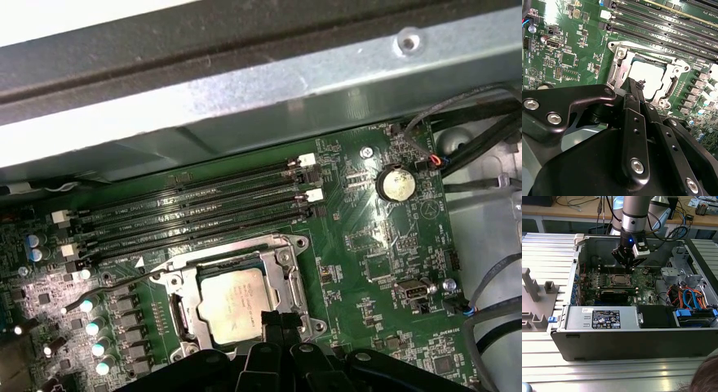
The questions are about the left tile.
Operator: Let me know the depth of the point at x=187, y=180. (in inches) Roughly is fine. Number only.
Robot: 8
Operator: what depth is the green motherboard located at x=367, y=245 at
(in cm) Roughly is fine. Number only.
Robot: 21
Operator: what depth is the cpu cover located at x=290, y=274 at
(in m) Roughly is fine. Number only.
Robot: 0.20
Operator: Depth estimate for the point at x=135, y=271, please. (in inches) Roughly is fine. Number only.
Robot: 8
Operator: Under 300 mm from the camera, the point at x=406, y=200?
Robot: Yes.
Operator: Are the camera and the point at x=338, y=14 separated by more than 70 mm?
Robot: No.
